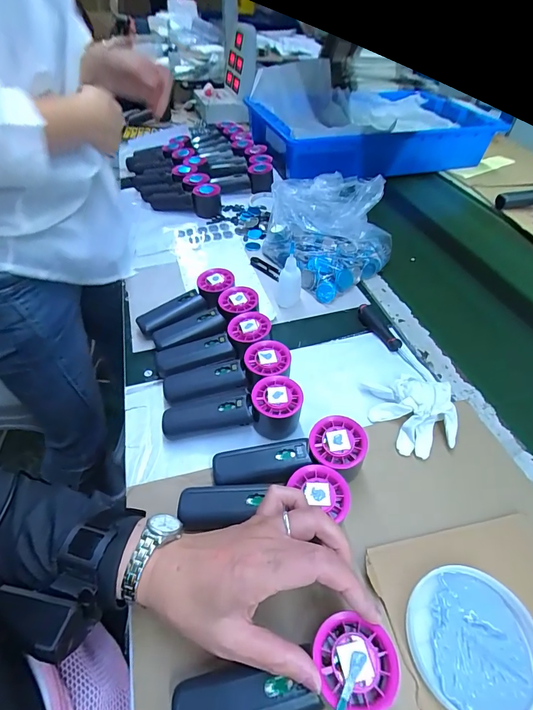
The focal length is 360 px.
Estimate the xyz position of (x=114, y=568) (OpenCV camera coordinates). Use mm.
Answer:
(-111, 156, 265)

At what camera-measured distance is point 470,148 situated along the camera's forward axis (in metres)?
0.991

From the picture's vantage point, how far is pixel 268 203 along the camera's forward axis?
2.786 ft

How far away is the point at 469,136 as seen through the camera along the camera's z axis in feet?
3.145

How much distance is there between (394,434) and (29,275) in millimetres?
510

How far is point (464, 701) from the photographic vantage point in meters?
0.268

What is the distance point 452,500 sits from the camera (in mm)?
373

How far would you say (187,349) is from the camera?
0.479 meters

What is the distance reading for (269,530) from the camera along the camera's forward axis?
10.68 inches

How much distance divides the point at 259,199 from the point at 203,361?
0.537 m

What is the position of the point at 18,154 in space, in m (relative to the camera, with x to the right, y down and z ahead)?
(-0.248, -0.201, 0.362)

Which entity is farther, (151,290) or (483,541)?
(151,290)

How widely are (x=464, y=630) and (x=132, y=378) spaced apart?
0.441m

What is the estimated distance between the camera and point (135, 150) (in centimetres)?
100.8

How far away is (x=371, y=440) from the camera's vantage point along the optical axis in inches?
16.54

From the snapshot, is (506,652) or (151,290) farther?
(151,290)

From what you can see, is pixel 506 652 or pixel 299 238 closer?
pixel 506 652

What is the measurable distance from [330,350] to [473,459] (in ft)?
0.722

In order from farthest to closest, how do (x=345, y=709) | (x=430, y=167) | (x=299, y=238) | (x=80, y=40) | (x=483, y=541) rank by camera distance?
(x=430, y=167)
(x=299, y=238)
(x=80, y=40)
(x=483, y=541)
(x=345, y=709)

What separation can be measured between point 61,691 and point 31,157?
0.481 m

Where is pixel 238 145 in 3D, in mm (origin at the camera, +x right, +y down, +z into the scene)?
(-75, -563, 974)

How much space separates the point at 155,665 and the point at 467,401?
0.423 metres

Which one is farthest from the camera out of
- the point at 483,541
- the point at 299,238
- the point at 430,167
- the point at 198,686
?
the point at 430,167
